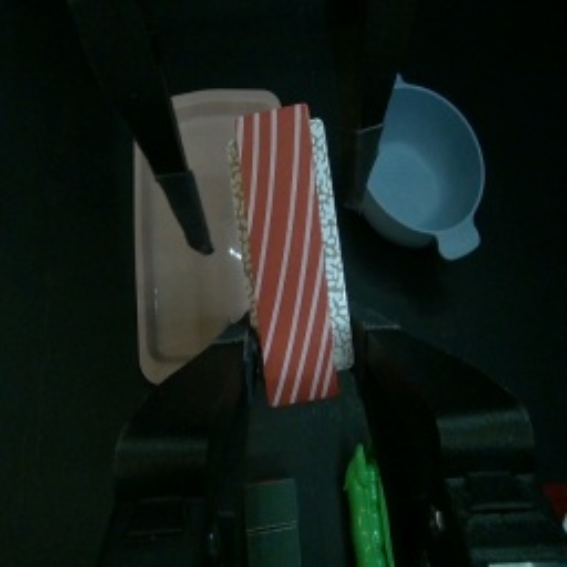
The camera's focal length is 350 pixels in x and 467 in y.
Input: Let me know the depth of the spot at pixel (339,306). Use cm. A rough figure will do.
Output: approximately 13 cm
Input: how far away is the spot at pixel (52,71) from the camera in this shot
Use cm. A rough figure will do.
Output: approximately 40 cm
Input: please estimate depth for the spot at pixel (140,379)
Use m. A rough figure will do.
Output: approximately 0.30 m
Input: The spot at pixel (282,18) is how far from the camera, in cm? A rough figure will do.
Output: approximately 45 cm
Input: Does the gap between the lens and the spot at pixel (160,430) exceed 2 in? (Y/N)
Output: Y
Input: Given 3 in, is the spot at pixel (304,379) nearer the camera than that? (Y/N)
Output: N
